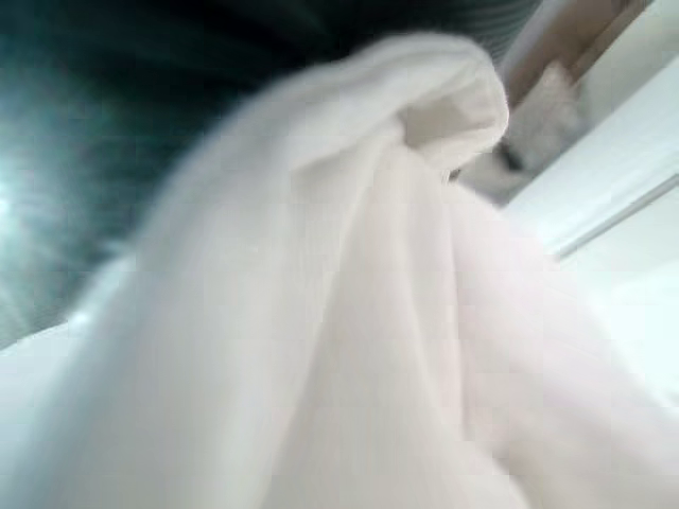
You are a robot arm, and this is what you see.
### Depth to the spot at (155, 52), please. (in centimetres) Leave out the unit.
4.6

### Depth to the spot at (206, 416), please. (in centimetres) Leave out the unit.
4.3

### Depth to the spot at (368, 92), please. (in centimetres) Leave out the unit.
6.0

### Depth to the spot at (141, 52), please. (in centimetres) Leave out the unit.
4.6

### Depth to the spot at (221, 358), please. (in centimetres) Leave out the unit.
4.7

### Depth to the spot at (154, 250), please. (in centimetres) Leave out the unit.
5.1

